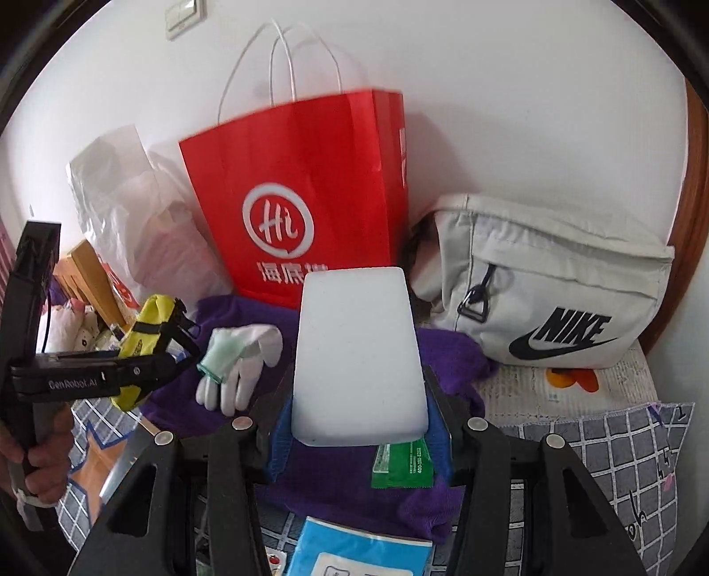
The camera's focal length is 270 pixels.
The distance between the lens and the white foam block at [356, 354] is 11.0 centimetres.
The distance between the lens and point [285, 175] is 22.5 centimetres.
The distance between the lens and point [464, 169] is 29.4 centimetres.
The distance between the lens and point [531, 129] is 23.3 centimetres.
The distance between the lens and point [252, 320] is 34.9 centimetres.
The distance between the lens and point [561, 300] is 21.5 centimetres.
